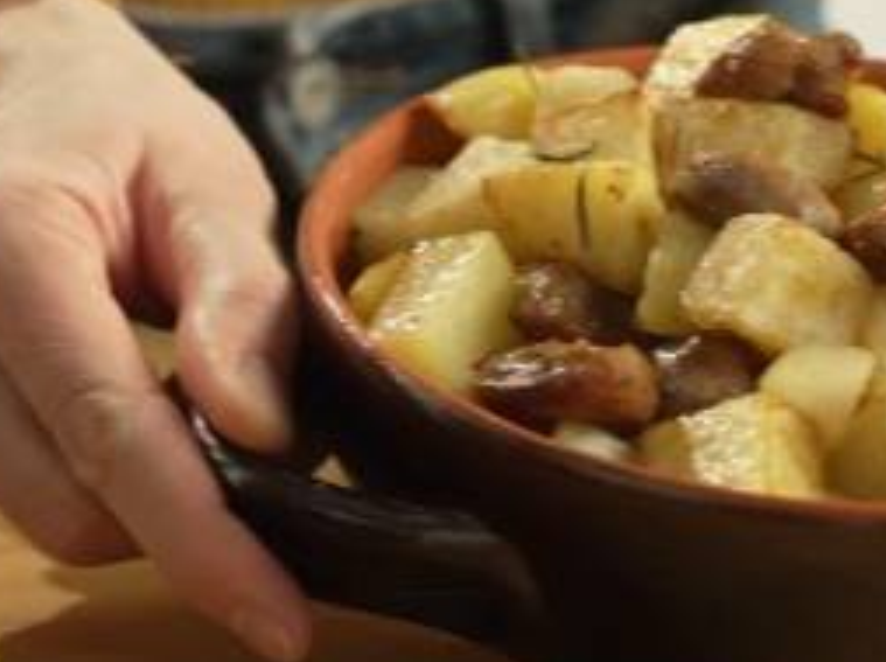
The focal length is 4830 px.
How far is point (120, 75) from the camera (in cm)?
106.9
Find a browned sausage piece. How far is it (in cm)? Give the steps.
Position in the image: (569, 387)
Opposite edges: (478, 380), (656, 390)
Size in pixels = √((656 − 478)² + (390 − 380)²) = 178 px
True size ≈ 3.4 cm
Distance = focal length × true size / size in pixels = 4830 × 3.4 / 178 = 92.3 cm
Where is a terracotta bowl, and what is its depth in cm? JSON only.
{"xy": [814, 565], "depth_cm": 90.4}
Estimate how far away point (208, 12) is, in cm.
134.3
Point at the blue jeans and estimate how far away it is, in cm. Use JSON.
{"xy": [260, 71], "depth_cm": 133.7}
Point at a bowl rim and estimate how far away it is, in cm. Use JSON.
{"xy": [852, 509], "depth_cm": 89.8}
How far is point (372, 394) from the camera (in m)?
0.948
